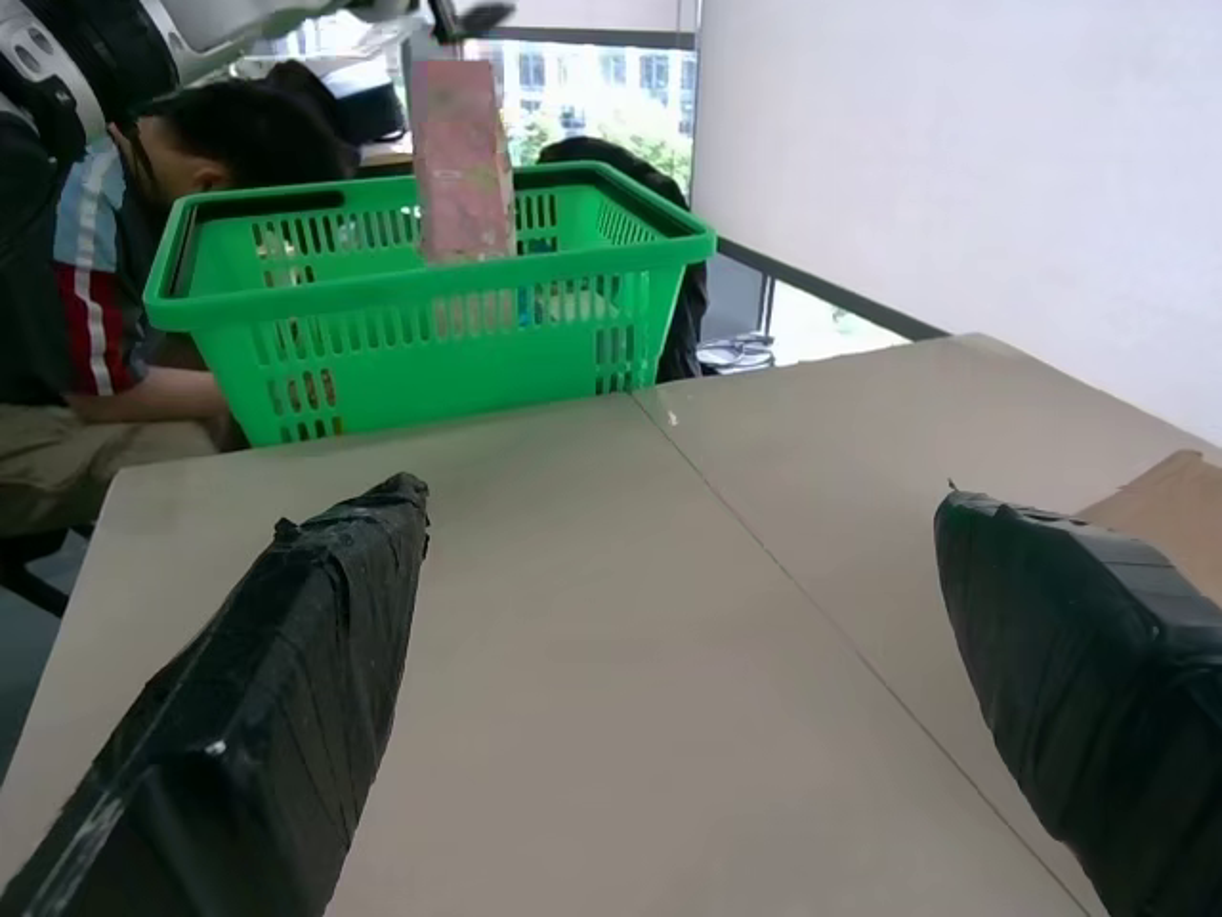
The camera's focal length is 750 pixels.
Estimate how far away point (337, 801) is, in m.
0.070
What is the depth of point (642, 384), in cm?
64.7
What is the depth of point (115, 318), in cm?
88.4
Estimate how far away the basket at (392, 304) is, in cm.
54.2
